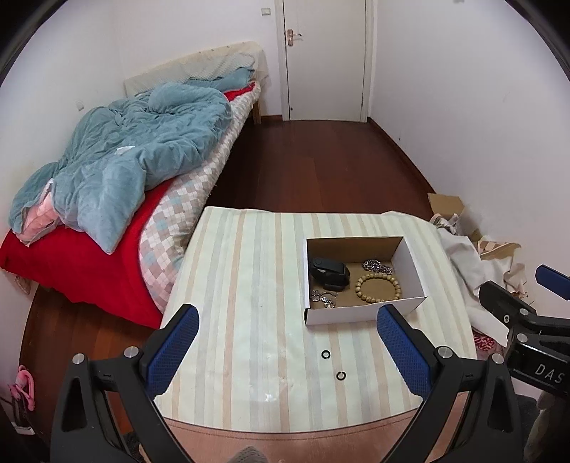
Could you figure out which of the spot at pixel 436,146 and the spot at pixel 284,315 is farther away?
the spot at pixel 436,146
Could you figure out which of the spot at pixel 400,401 and the spot at pixel 248,145 is farther away?
the spot at pixel 248,145
Could you figure out which of the spot at pixel 134,172 and the spot at pixel 393,352 is farther away?
the spot at pixel 134,172
Estimate the camera's range to the spot at pixel 286,109.
80.5 inches
Quick check: how far is the spot at pixel 248,145 from the spot at pixel 400,401?
76.0 inches
